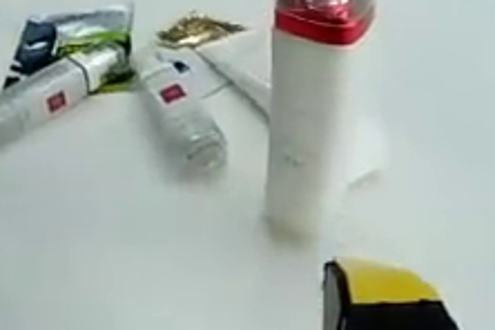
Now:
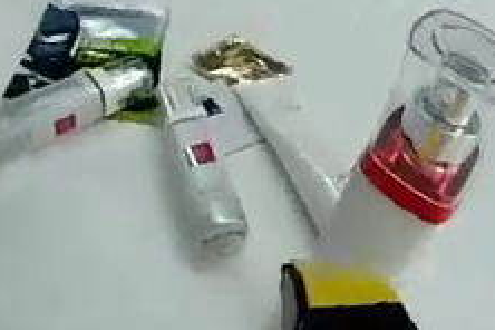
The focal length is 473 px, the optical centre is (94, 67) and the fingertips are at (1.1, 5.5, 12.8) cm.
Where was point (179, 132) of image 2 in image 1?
[151, 83]
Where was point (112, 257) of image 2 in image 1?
[112, 192]
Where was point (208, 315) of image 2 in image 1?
[199, 219]
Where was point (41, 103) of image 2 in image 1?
[33, 87]
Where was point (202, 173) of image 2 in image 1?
[175, 106]
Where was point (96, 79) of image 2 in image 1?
[78, 60]
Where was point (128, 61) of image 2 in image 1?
[103, 46]
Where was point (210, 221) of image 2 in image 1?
[189, 140]
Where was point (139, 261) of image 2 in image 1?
[133, 193]
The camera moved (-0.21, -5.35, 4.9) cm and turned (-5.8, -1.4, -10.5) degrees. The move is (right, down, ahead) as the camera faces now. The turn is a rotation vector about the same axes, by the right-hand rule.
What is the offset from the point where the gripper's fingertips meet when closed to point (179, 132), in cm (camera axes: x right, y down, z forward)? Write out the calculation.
In image 1: (151, 83)
Lens distortion: small
Corrected for the turn = (151, 83) rotated by (5.8, 1.4, 10.5) degrees = (163, 47)
Disparity in y = 47 - 132 = -85 px
Pixels from centre = 47 - 67 = -20 px
Depth = (focal length * move down - pixels from centre * move ahead) / disparity = (473 * (-5.35) - (-20) * 4.9) / (-85) = (-2530.55 - (-98)) / (-85) = -2432.55 / (-85) = 28.6 cm
Right of the camera = (x - centre x) * depth / focal length = (179 - 94) * 28.6 / 473 = 5.1 cm
Down from the camera = (y - centre y) * depth / focal length = (132 - 67) * 28.6 / 473 = 3.9 cm
From the fingertips = (right, down, depth) - fingertips = (5.1, 3.9, 28.6) - (1.1, 5.5, 12.8) = (4.0, -1.6, 15.8) cm
Is that point where the fingertips would close? no
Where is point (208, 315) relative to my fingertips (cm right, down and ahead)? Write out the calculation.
In image 1: (199, 219)
Lens distortion: too large to triangulate
Depth by eye: about 21.0 cm
Right of the camera: about 5.8 cm
Down from the camera: about 12.5 cm
From the fingertips = (right, down, depth) - fingertips = (5.8, 12.5, 21.0) - (1.1, 5.5, 12.8) = (4.7, 7.0, 8.2) cm
Is that point where the fingertips would close? no
